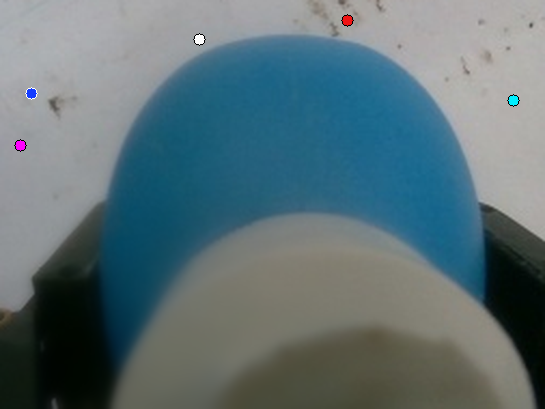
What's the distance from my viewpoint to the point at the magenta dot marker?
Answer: It's roughly 211 millimeters from the lens.
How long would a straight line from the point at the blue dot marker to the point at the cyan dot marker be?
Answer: Around 219 millimeters.
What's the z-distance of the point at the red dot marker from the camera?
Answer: About 206 millimeters.
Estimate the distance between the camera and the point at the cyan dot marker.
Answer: I'd estimate 217 millimeters.
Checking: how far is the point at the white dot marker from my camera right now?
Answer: Roughly 205 millimeters.
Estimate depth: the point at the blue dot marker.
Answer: Depth: 207 millimeters.
